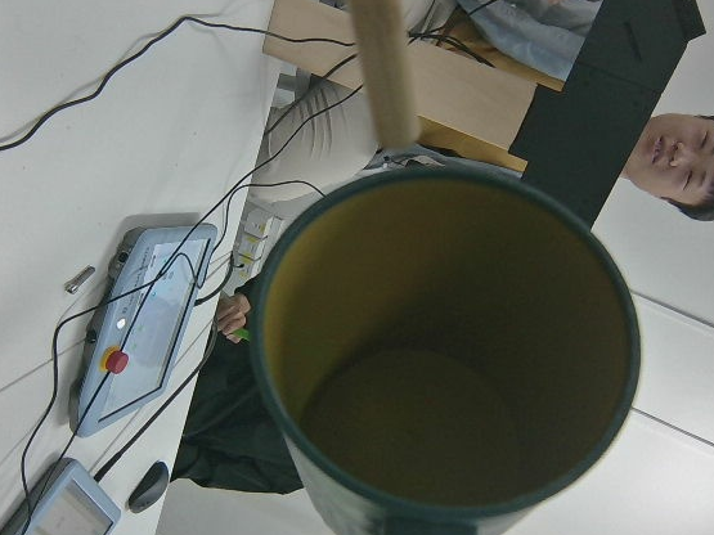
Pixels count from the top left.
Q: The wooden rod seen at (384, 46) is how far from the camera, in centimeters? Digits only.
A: 9.8
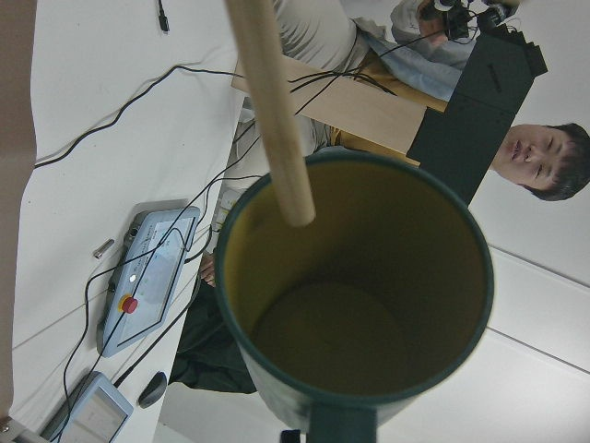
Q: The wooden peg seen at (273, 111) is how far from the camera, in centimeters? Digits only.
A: 9.7
